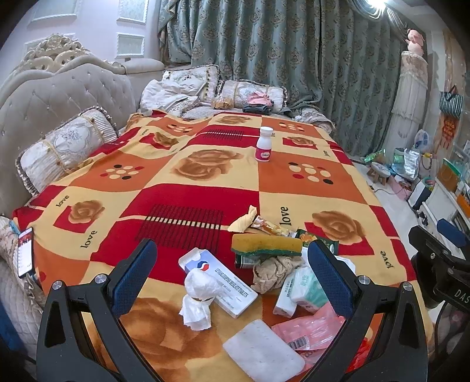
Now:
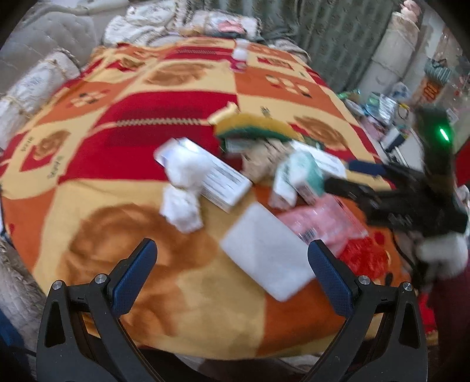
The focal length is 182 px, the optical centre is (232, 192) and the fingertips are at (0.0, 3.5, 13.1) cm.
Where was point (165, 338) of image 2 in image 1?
out of view
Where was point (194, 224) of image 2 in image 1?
[204, 326]
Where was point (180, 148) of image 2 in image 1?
[198, 269]
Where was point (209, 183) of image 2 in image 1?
[220, 295]
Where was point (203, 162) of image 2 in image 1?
[215, 285]
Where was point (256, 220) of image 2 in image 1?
[254, 332]
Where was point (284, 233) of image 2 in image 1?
[274, 343]
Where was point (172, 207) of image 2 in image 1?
[188, 311]
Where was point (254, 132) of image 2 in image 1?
[265, 253]
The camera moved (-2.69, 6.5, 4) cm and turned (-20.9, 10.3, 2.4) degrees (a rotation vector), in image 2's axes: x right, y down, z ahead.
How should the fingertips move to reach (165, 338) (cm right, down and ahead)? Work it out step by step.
Same point in image 1: out of view, so can't triangulate
Estimated depth ≈ 12.5 cm
Right of the camera ≈ -6.6 cm
Down from the camera ≈ 14.3 cm
Offset = (right, down, depth) - fingertips = (-6.6, 14.3, 12.5) - (0.0, 3.5, 13.1) = (-6.6, 10.8, -0.6) cm
Between the fingers? no
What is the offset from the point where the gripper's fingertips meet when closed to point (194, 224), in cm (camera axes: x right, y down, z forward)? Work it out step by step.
Same point in image 1: (204, 326)
Lens distortion: too large to triangulate
Estimated depth ≈ 18.6 cm
Right of the camera ≈ -4.1 cm
Down from the camera ≈ 3.4 cm
Offset = (right, down, depth) - fingertips = (-4.1, 3.4, 18.6) - (0.0, 3.5, 13.1) = (-4.1, -0.1, 5.5) cm
Between the fingers? no
